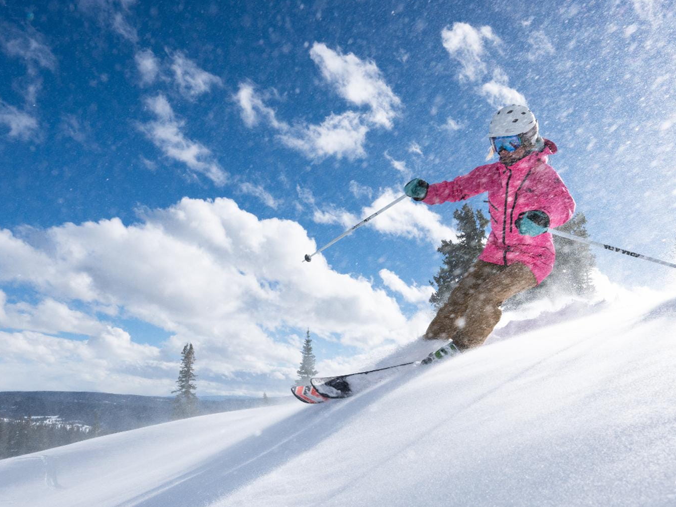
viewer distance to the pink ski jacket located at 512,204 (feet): 10.7
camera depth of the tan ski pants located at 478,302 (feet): 10.9
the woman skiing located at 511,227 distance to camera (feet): 10.7
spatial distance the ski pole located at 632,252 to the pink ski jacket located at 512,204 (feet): 2.5
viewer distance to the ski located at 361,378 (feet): 10.5
